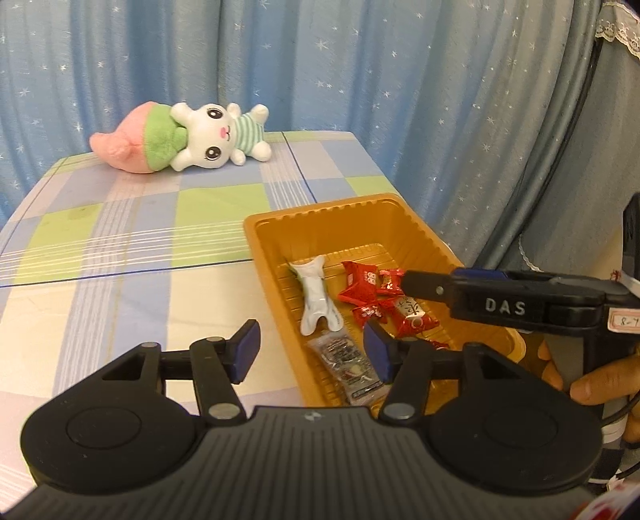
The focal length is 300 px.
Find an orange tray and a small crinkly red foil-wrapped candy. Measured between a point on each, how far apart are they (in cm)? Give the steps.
Orange tray: pixel (379, 230), depth ≈ 40.8 cm
Small crinkly red foil-wrapped candy: pixel (359, 293), depth ≈ 33.0 cm
Difference in the image plane ≈ 8.7 cm
Depth difference = 40.8 - 33.0 = 7.8 cm
Straight-line distance = √(difference in the image plane² + depth difference²) = √(8.7² + 7.8²) = 11.7 cm
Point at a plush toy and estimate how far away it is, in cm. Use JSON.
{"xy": [156, 136], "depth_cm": 43.6}
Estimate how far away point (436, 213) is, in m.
1.188
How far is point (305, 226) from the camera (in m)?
0.362
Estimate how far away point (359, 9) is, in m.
0.511
